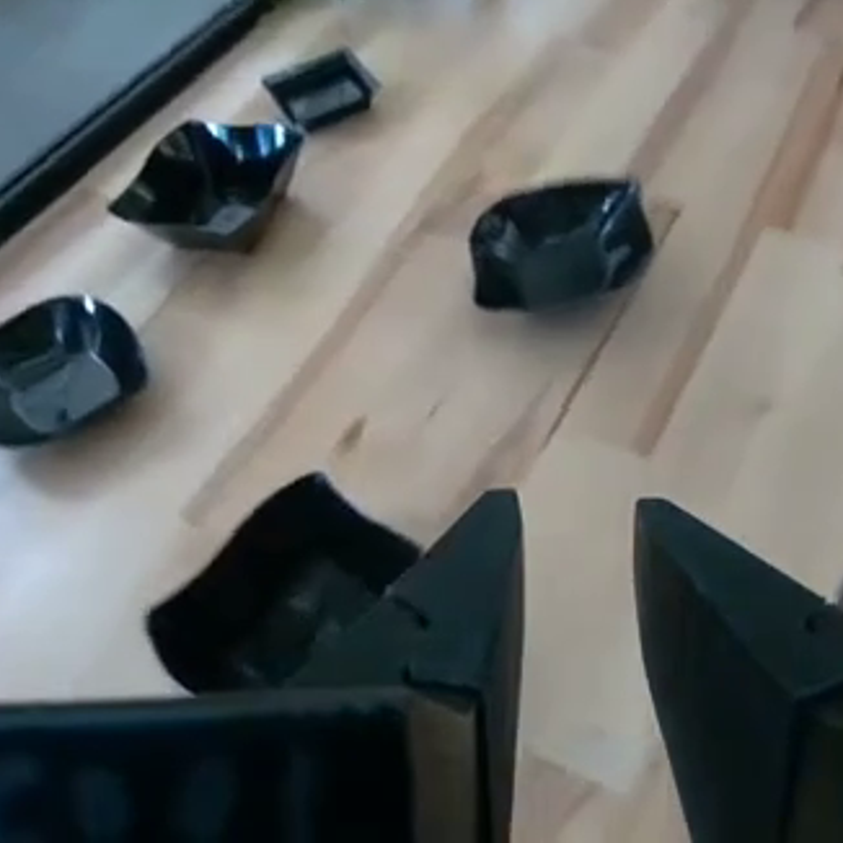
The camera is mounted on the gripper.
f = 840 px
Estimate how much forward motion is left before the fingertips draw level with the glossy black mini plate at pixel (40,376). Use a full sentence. The remaining forward travel before the fingers are even with the glossy black mini plate at pixel (40,376) is 11.0 inches.
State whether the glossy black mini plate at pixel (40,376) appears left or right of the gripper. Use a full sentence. With respect to the fingers, the glossy black mini plate at pixel (40,376) is located on the left.
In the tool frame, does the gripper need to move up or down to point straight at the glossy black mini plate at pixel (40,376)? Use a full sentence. In the gripper frame, the vertical direction toward the glossy black mini plate at pixel (40,376) is down.
